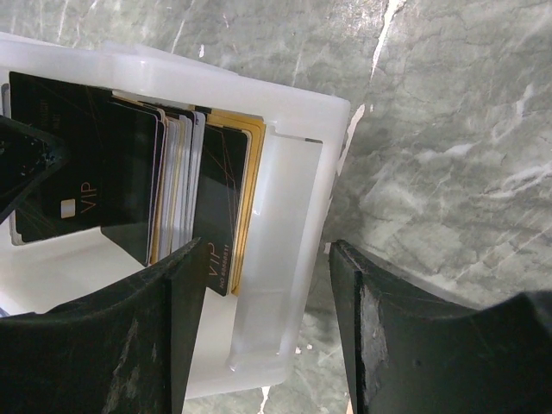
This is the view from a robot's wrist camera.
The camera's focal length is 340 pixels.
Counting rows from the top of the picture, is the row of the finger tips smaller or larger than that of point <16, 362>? smaller
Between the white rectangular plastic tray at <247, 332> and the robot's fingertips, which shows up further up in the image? the robot's fingertips
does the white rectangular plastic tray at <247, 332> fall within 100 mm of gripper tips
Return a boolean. true
